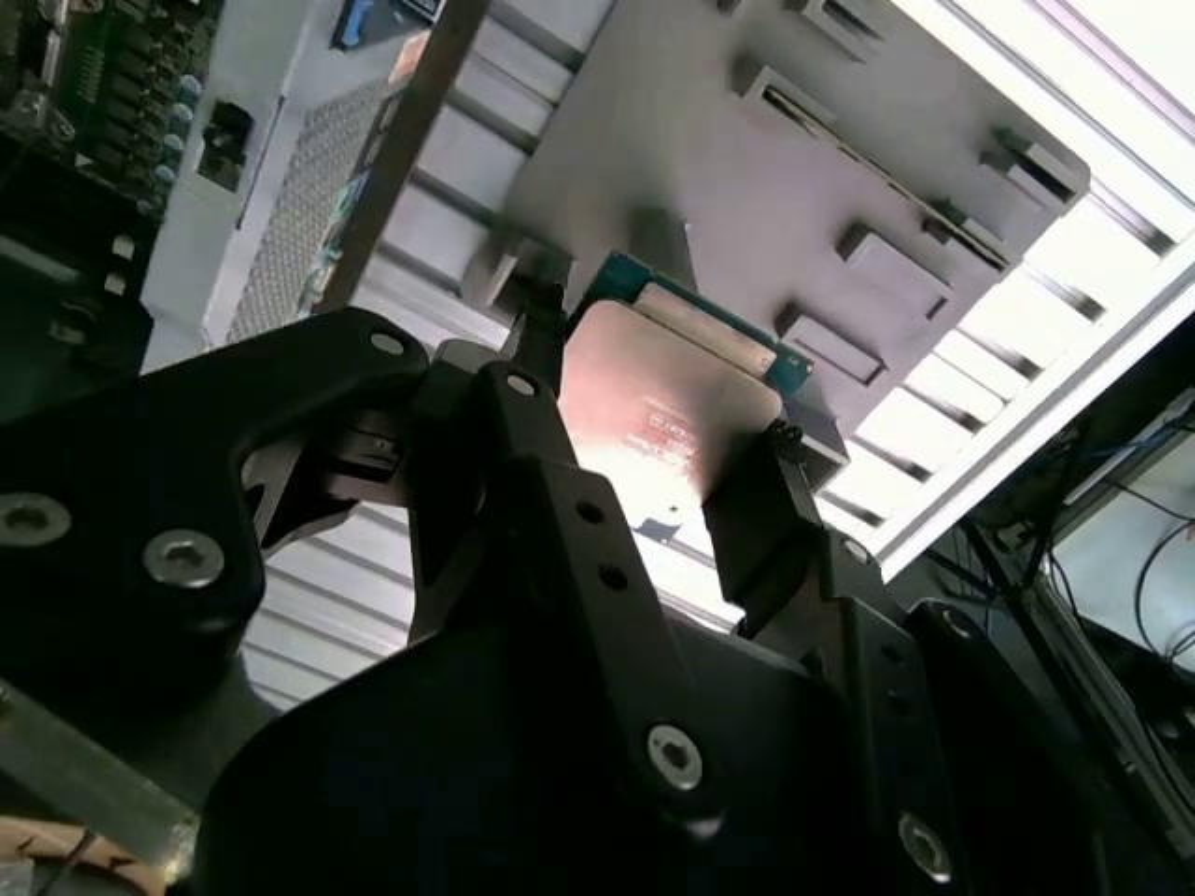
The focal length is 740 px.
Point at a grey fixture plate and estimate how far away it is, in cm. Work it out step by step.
Pixel: (654, 129)
Opposite edges: (584, 68), (982, 294)
Size in pixels = sqrt((982 - 584)^2 + (294 - 68)^2) = 458 px
Physical size: about 21.5 cm
Distance = focal length * physical size / size in pixels = 740 * 21.5 / 458 = 34.7 cm
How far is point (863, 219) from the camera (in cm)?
34.0
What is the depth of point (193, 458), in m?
0.07
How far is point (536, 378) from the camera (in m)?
0.12
